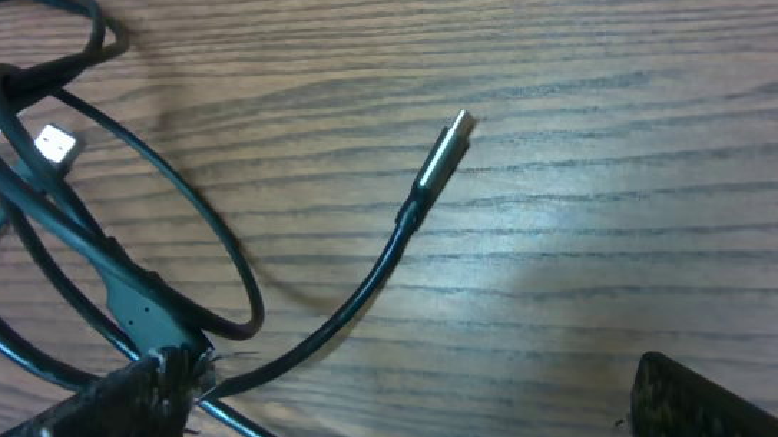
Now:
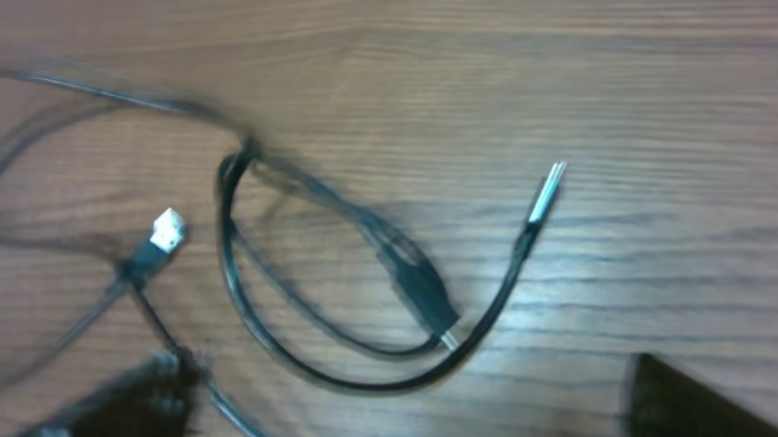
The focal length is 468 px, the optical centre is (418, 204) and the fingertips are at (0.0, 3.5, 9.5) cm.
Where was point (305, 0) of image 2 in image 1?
out of view
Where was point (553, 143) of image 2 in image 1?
out of view
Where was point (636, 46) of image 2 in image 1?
out of view
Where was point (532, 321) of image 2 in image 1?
[492, 220]
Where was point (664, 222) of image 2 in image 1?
[665, 81]
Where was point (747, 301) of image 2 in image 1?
[776, 177]
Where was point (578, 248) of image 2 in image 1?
[550, 124]
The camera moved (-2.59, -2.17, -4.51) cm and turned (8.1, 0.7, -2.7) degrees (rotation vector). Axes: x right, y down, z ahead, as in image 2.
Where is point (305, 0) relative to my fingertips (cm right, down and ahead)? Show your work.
In image 1: out of view, so can't triangulate
Depth ≈ 27.9 cm
Right of the camera = (x - centre x) · depth / focal length = (305 - 418) · 27.9 / 468 = -6.7 cm
Down from the camera = (y - centre y) · depth / focal length = (0 - 204) · 27.9 / 468 = -12.2 cm
From the fingertips = (right, down, depth) - fingertips = (-6.7, -12.2, 27.9) - (0.0, 3.5, 9.5) = (-6.7, -15.7, 18.4) cm
Is that point where the fingertips would close? no
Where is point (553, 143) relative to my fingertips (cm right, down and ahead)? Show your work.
In image 1: out of view, so can't triangulate
Depth ≈ 21.7 cm
Right of the camera = (x - centre x) · depth / focal length = (553 - 418) · 21.7 / 468 = 6.3 cm
Down from the camera = (y - centre y) · depth / focal length = (143 - 204) · 21.7 / 468 = -2.8 cm
From the fingertips = (right, down, depth) - fingertips = (6.3, -2.8, 21.7) - (0.0, 3.5, 9.5) = (6.3, -6.3, 12.2) cm
Is that point where the fingertips would close? no
